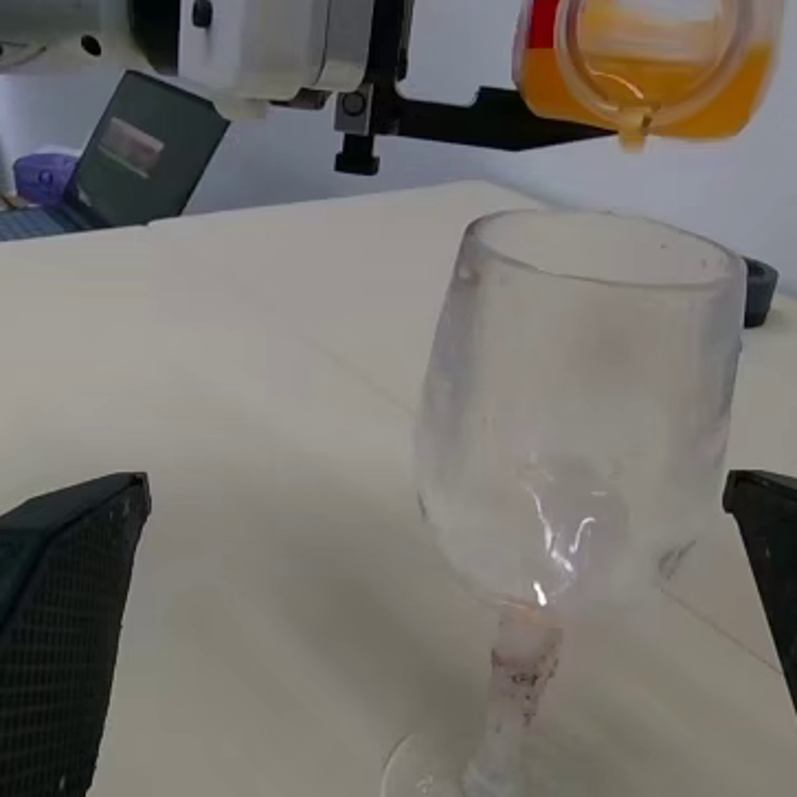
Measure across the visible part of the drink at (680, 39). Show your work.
Actual span ≈ 5.3 cm
Opposite edges: (522, 18), (776, 53)
Span in pixels = sqrt((776 - 522)^2 + (53 - 18)^2) = 256 px
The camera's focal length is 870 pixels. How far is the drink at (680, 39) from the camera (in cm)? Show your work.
Distance from the camera = focal length * actual span / span in pixels = 870 * 5.3 / 256 = 18.0 cm
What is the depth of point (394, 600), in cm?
35.1
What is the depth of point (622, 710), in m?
0.307
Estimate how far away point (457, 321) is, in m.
0.176
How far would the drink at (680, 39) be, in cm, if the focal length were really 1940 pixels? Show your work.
Distance from the camera = focal length * actual span / span in pixels = 1940 * 5.3 / 256 = 40.2 cm
